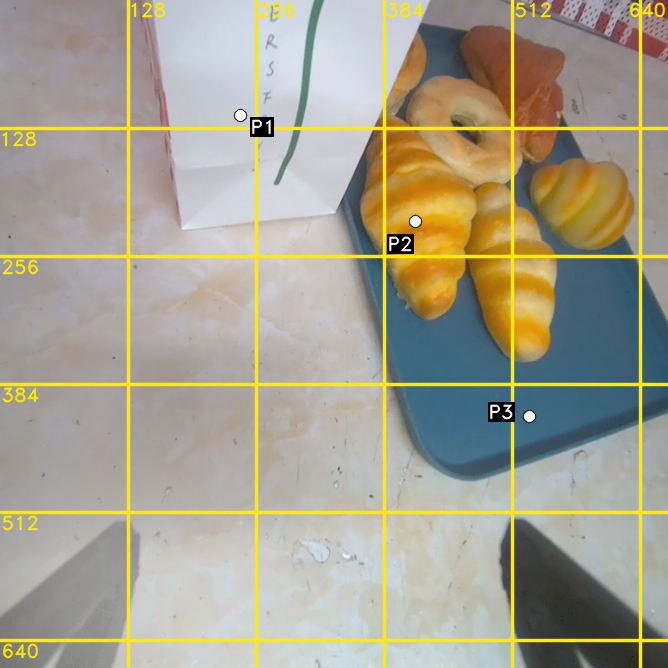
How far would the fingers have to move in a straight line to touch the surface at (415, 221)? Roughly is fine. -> 199 millimetres
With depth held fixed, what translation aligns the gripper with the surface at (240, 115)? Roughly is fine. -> 34 millimetres left, then 93 millimetres up
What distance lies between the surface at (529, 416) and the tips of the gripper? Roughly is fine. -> 228 millimetres
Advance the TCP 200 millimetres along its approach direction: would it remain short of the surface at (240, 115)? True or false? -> false
